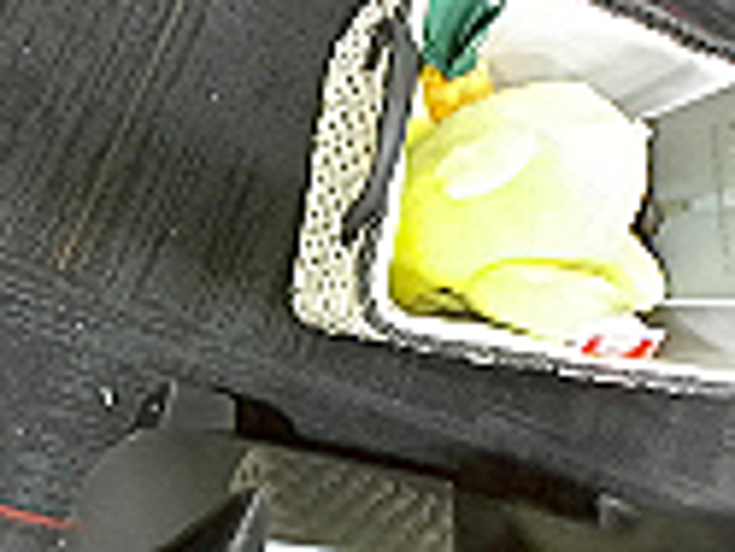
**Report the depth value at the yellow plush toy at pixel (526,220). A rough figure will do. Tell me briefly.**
It's 38 cm away.

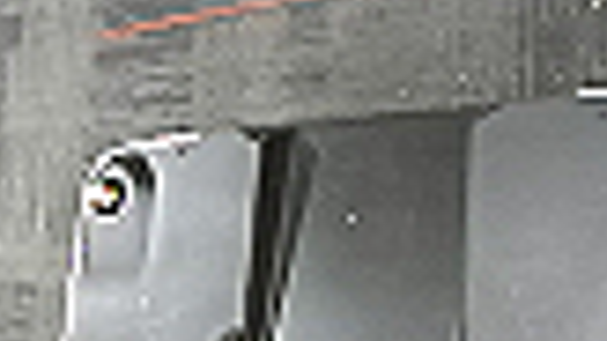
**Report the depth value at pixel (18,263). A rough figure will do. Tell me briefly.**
It's 114 cm away.

